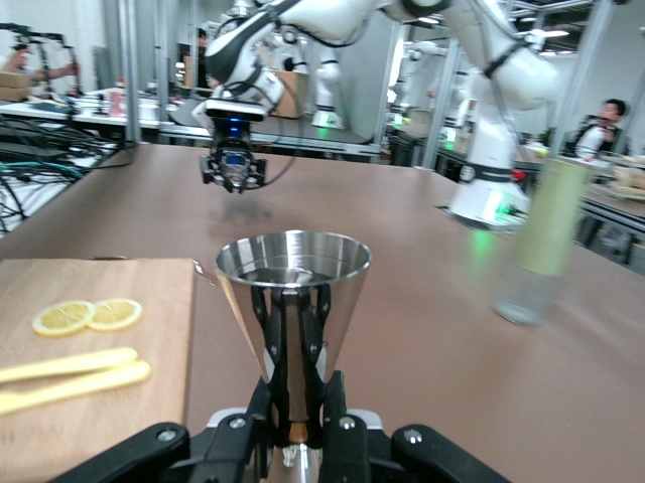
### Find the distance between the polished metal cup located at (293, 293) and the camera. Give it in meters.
about 0.098 meters

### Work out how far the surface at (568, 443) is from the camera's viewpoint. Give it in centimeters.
about 37.2 centimeters

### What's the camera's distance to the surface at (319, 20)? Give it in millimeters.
about 796 millimeters

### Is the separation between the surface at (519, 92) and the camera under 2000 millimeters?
yep

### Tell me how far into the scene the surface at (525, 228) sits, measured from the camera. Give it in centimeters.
about 54.4 centimeters

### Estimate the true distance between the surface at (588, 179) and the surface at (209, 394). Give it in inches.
about 20.4 inches

